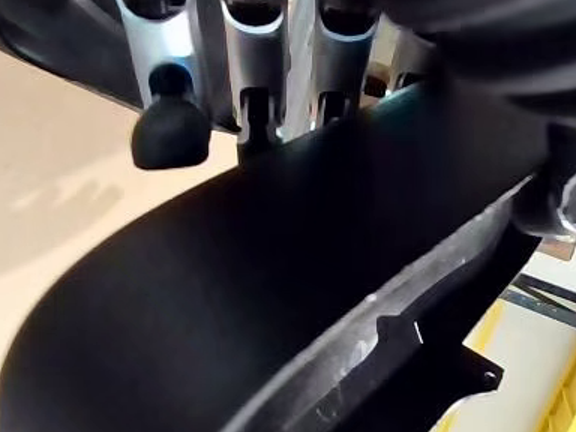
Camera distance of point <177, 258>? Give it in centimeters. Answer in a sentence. From where the picture was taken, point <177, 258> is about 8.5 centimeters away.
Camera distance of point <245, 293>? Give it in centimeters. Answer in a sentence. From where the picture was taken, point <245, 293> is about 7.9 centimeters away.
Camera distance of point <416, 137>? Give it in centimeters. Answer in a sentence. From where the picture was taken, point <416, 137> is about 9.9 centimeters away.
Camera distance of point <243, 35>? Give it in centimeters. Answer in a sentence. From where the picture was taken, point <243, 35> is about 12.1 centimeters away.
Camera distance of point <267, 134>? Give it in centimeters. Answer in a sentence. From where the picture was taken, point <267, 134> is about 14.2 centimeters away.
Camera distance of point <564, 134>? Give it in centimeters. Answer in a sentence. From where the picture was taken, point <564, 134> is about 8.9 centimeters away.
